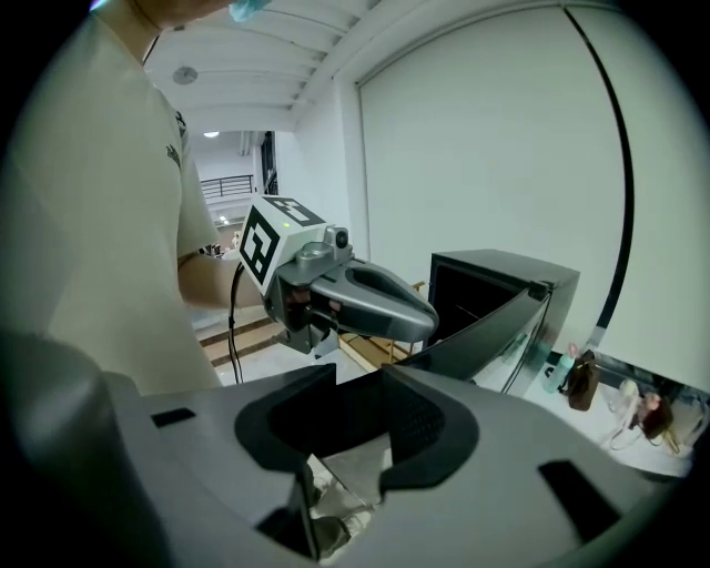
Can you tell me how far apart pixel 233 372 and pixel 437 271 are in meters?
1.94

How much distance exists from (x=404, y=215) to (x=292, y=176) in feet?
6.86

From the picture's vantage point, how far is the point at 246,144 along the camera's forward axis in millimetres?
4652

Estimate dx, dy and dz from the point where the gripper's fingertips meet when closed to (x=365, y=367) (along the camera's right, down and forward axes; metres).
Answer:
(0.056, 0.643, 1.207)

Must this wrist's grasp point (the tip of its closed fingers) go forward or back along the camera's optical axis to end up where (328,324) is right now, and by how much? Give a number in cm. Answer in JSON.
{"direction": "forward", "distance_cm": 7.1}

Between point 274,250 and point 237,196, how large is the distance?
27.457ft

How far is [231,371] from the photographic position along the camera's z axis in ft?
4.37

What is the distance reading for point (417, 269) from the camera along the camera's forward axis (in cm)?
124.5

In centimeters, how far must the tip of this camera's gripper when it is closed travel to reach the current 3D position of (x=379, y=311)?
4.3

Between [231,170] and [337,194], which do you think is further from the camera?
[231,170]

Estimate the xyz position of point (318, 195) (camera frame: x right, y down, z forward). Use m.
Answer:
(-0.460, -1.005, 1.743)

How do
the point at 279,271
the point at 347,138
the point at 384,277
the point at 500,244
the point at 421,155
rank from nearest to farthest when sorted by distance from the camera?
the point at 279,271 < the point at 384,277 < the point at 500,244 < the point at 421,155 < the point at 347,138

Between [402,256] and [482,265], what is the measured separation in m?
0.98

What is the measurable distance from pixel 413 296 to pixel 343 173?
4.986ft

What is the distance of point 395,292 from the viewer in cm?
16.2

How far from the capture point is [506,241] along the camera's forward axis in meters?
0.72

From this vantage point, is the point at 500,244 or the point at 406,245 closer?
the point at 500,244

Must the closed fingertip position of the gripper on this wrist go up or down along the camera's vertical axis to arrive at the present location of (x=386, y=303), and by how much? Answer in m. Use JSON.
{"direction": "up", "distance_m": 0.038}

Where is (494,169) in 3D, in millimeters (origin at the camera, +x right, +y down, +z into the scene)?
(717, -615, 643)

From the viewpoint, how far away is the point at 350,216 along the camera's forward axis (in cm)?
140.4

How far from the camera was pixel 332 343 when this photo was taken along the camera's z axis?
5.224 feet

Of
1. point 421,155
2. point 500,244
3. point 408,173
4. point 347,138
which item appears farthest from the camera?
point 347,138

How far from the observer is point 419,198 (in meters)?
1.05

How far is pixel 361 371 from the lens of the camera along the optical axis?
53.71 inches

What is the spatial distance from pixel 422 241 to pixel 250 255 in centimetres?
118.4

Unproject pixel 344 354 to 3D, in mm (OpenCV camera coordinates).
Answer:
(-149, 691, 1577)
